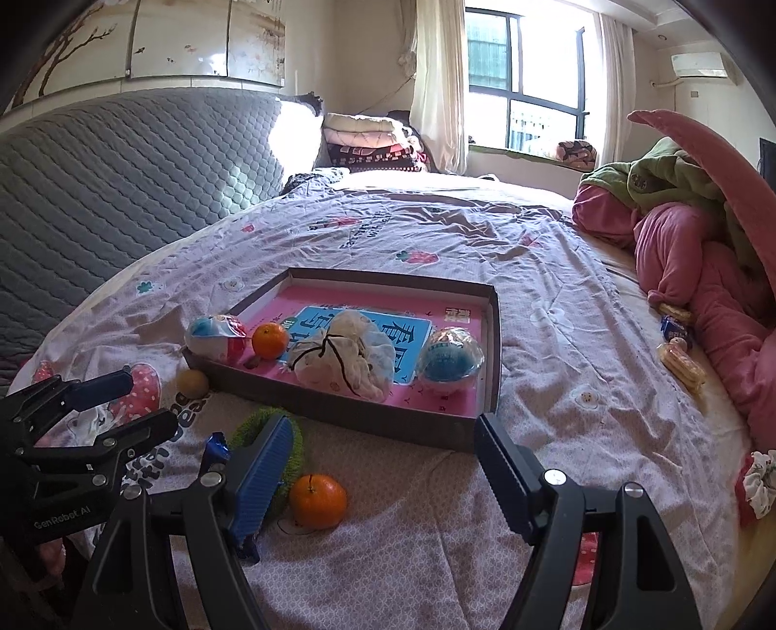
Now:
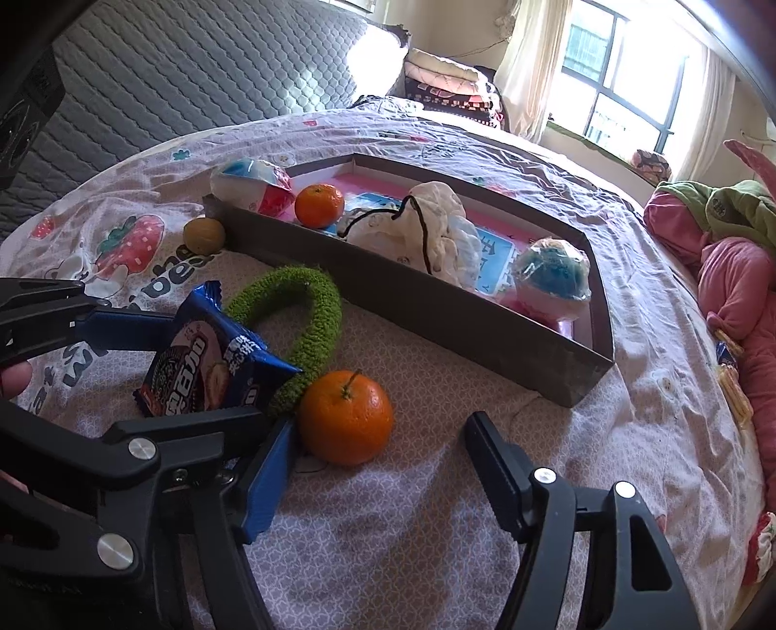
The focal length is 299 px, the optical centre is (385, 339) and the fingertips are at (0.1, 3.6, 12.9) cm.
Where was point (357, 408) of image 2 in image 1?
[322, 496]
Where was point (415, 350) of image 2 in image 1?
[356, 444]
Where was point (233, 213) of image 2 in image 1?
[209, 366]
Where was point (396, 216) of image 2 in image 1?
[321, 354]
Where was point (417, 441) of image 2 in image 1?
[367, 502]
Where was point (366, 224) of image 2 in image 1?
[304, 363]
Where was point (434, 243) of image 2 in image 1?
[350, 370]
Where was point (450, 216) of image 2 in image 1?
[362, 337]
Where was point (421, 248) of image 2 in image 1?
[342, 376]
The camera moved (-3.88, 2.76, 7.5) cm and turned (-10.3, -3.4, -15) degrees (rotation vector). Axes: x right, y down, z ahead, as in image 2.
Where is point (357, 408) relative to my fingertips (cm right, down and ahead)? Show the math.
Match in image 1: (322, 496)
Lens distortion: too large to triangulate
Depth ≈ 10.4 cm
Right of the camera = (x - centre x) · depth / focal length = (357 - 385) · 10.4 / 299 = -1.0 cm
Down from the camera = (y - centre y) · depth / focal length = (408 - 339) · 10.4 / 299 = 2.4 cm
Offset = (right, down, depth) - fingertips = (-1.0, 2.4, 10.4) - (0.1, 3.6, 12.9) = (-1.1, -1.2, -2.5) cm
Between the fingers? maybe
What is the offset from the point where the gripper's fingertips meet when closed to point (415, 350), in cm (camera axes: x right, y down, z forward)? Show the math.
Match in image 1: (356, 444)
Lens distortion: small
With the camera's turn undone = (356, 444) rotated by (10.3, 3.4, 15) degrees = (356, 379)
Disparity in x = 356 - 415 = -59 px
Pixels from centre = 356 - 385 = -29 px
Depth = (focal length · move right - pixels from centre · move ahead) / disparity = (299 · (-3.88) - (-29) · 7.5) / (-59) = (-1160.12 - (-217.5)) / (-59) = -942.62 / (-59) = 16.0 cm
Right of the camera = (x - centre x) · depth / focal length = (415 - 385) · 16.0 / 299 = 1.6 cm
Down from the camera = (y - centre y) · depth / focal length = (350 - 339) · 16.0 / 299 = 0.6 cm
Offset = (right, down, depth) - fingertips = (1.6, 0.6, 16.0) - (0.1, 3.6, 12.9) = (1.5, -3.0, 3.1) cm
Between the fingers? no
